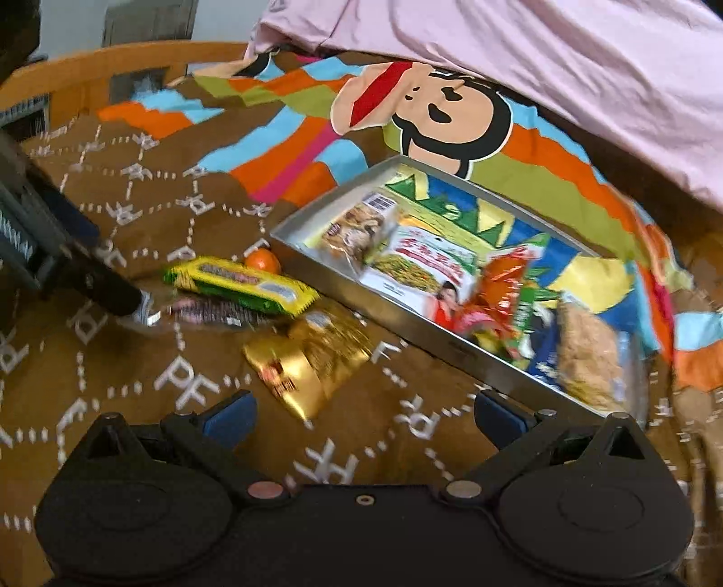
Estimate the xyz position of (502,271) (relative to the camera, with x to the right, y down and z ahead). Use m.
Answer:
(0.117, -0.034, 0.274)

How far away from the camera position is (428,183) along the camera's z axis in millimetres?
429

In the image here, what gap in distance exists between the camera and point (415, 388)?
22.9 centimetres

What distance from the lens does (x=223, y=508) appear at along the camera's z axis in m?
0.047

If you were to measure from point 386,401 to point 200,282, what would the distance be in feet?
0.501

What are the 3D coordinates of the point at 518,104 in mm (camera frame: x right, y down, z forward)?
(284, -383, 496)

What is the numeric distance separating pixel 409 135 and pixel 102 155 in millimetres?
421

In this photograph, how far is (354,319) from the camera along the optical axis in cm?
26.9

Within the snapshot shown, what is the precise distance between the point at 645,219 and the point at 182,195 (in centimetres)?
72.9

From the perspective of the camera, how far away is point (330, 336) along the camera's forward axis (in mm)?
246

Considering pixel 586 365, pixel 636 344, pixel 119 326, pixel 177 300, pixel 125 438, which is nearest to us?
pixel 125 438

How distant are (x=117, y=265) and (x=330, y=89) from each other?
0.444m

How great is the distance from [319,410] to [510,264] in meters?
0.202

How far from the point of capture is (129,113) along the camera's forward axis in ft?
1.080

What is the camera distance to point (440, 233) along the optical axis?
0.373m

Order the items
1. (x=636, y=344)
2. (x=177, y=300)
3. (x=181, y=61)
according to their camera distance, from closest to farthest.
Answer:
(x=177, y=300)
(x=636, y=344)
(x=181, y=61)

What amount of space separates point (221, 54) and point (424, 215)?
63.7cm

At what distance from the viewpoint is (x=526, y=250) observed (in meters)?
0.281

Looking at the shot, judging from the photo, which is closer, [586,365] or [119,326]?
[119,326]

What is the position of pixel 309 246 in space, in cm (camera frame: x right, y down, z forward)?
(-5.5, -6.2, 31.9)

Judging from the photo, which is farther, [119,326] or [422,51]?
[422,51]

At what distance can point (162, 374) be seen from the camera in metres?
0.168

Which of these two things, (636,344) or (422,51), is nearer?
(636,344)
